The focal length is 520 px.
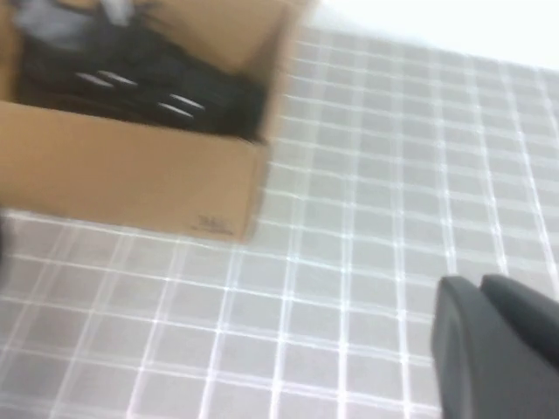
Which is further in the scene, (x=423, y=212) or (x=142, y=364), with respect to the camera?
(x=423, y=212)

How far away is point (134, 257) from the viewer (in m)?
0.43

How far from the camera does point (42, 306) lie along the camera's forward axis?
0.40 m

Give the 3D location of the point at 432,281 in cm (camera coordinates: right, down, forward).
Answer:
(13.9, 5.7, 45.6)

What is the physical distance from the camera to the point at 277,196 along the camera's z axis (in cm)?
50.0

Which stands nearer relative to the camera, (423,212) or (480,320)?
(480,320)

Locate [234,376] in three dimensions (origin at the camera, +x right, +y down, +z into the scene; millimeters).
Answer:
(-27, 116, 379)

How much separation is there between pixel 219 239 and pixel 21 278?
158 mm

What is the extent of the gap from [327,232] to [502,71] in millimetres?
380

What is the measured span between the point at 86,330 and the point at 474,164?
417mm

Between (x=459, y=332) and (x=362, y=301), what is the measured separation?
350mm

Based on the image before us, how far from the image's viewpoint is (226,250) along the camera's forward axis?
17.73 inches

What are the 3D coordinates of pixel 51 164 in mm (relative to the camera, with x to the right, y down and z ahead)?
(-165, -38, 395)

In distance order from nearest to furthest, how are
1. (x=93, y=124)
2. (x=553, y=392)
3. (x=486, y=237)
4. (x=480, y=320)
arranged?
(x=553, y=392) < (x=480, y=320) < (x=93, y=124) < (x=486, y=237)

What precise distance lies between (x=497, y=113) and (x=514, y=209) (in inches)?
6.14

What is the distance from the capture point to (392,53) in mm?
682

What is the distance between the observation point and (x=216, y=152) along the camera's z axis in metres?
0.36

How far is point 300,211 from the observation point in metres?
0.49

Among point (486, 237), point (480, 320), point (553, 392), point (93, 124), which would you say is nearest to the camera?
point (553, 392)

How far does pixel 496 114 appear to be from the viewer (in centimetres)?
62.4

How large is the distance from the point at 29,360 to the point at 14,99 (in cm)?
29.2

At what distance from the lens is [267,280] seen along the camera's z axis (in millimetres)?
436

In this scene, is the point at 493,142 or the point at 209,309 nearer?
the point at 209,309
